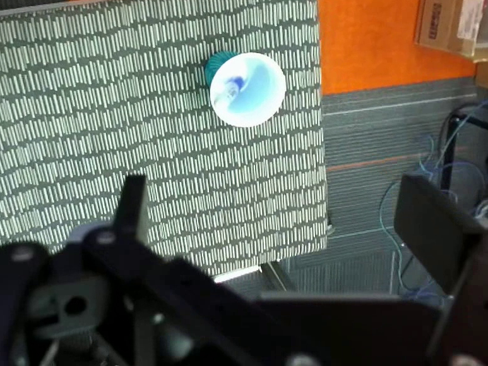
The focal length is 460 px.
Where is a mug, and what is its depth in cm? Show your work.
Position in the image: (265, 95)
Endpoints: (209, 94), (285, 80)
Span in pixels = sqrt((285 - 209)^2 + (94 - 80)^2) = 77 px
True span ≈ 9.6 cm
Depth = focal length * true span / span in pixels = 460 * 9.6 / 77 = 57.4 cm
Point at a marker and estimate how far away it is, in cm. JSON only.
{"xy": [228, 91], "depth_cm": 62.3}
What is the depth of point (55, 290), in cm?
10.9
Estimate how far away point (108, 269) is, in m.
0.103
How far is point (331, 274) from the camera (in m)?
1.607
